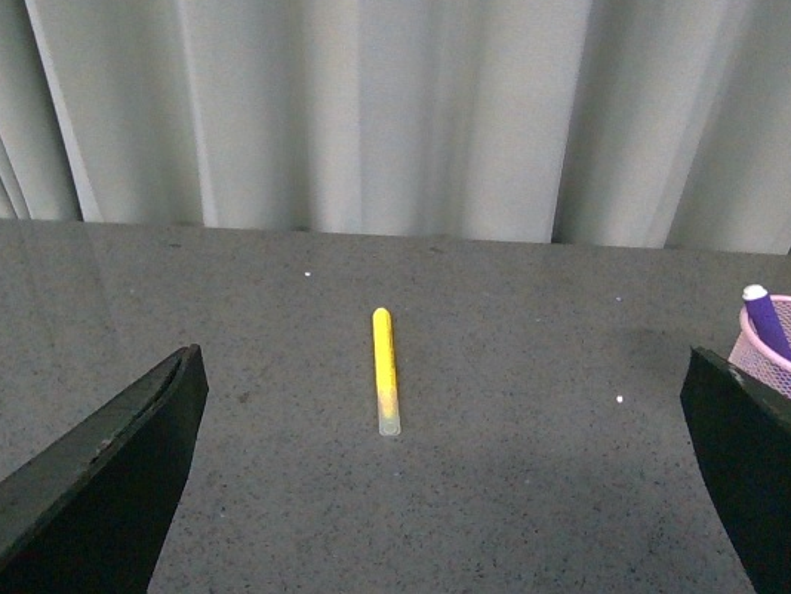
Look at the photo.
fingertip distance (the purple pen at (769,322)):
0.390 meters
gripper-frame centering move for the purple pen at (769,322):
0.253 meters to the right, 0.173 meters down
